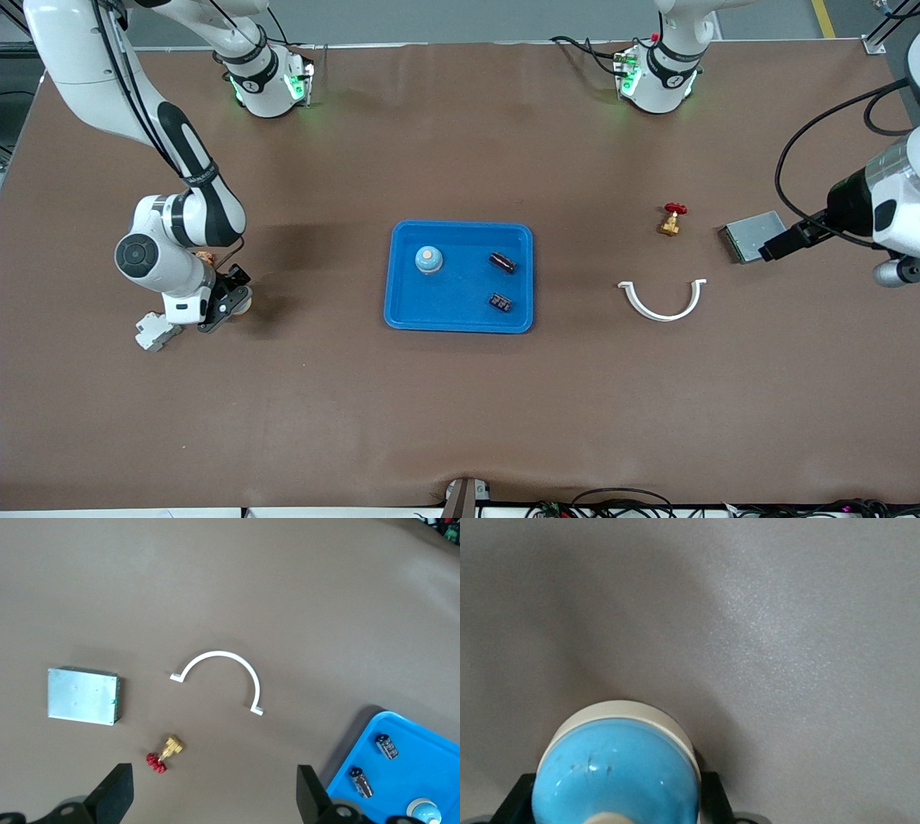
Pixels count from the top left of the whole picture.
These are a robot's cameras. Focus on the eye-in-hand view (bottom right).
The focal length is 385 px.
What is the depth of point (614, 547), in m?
0.14
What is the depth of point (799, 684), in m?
0.14
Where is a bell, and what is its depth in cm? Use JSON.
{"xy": [615, 791], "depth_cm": 11.6}
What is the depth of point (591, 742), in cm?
12.5
